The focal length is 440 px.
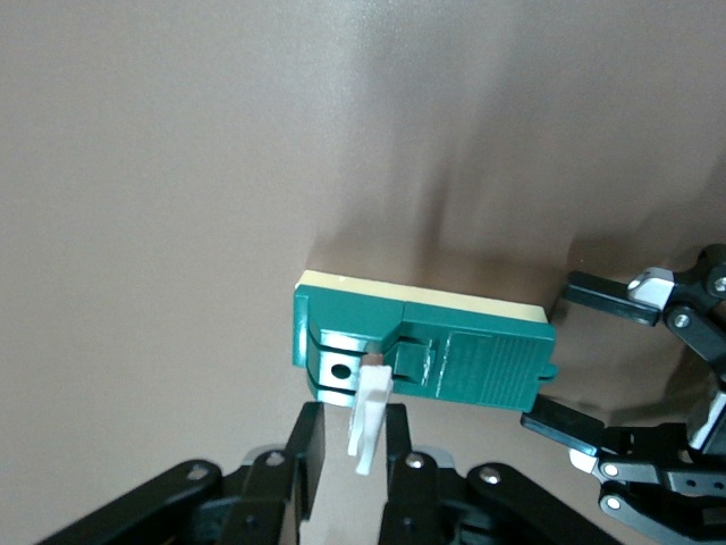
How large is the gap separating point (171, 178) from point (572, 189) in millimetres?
181

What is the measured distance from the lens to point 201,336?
0.24m

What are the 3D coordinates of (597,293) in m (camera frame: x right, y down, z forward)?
(0.090, 0.007, 0.170)

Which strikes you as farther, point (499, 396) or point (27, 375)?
point (27, 375)

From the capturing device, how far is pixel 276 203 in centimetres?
20.5

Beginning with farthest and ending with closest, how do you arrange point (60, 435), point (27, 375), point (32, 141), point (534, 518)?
point (60, 435)
point (27, 375)
point (32, 141)
point (534, 518)

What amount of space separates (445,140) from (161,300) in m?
0.17

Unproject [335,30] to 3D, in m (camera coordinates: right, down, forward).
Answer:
(-0.012, -0.096, 0.172)

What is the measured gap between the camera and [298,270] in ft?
0.72

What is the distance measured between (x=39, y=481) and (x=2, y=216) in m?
0.21

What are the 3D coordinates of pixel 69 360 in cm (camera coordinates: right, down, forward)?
(-18.3, 5.3, 26.9)

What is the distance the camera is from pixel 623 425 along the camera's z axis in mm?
229

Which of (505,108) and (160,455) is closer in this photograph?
(505,108)

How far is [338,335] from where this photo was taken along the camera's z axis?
0.578ft

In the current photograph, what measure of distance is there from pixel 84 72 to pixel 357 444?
0.652 feet

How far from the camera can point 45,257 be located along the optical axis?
0.24 meters

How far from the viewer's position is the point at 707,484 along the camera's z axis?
0.17 meters

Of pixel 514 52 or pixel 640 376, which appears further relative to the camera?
pixel 640 376

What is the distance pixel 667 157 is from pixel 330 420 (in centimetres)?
21.1

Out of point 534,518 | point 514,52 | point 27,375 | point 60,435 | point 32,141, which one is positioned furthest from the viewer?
point 60,435

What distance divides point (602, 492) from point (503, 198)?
0.14 meters

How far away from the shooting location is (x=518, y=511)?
0.10 m

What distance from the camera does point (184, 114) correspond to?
19.4 cm
